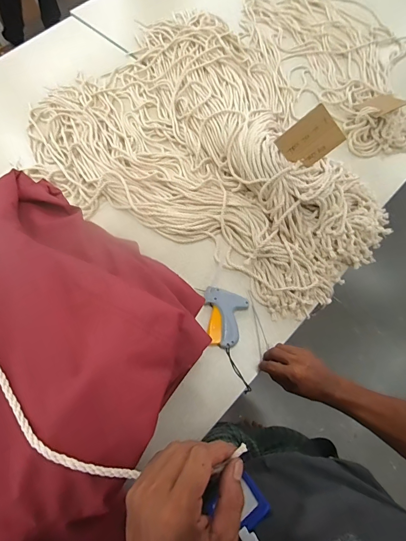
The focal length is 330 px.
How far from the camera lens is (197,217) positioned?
76.5cm

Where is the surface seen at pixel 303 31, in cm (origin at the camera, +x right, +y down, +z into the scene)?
(31.5, -75.2, 103.1)

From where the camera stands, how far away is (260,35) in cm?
102.0

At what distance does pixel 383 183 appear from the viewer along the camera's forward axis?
84.1 cm

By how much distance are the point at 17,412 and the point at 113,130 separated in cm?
75.3

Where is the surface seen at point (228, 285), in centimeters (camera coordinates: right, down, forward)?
(5.4, 3.3, 70.9)

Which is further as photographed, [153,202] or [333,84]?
[333,84]

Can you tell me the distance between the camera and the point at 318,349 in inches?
60.25

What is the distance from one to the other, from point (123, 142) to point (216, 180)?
274mm

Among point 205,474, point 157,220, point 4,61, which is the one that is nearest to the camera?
point 205,474

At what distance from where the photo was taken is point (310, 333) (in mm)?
1531

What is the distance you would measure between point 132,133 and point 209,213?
324mm

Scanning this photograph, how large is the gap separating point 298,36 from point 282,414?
135.4cm

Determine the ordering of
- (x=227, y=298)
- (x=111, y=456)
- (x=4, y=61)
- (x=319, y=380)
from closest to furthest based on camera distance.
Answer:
(x=111, y=456) → (x=319, y=380) → (x=227, y=298) → (x=4, y=61)

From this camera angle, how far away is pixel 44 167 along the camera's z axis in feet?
2.706

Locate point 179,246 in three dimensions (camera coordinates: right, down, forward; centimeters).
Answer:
(-5.3, -5.5, 75.1)

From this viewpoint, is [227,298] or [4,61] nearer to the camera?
[227,298]

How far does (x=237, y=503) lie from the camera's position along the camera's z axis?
260mm

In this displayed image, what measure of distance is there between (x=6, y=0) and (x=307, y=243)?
2.257 m

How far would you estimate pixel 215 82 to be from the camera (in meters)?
0.884

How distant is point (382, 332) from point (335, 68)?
1066 mm

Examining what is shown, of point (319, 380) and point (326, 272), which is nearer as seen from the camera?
point (319, 380)

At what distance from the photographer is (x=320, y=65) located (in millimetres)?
974
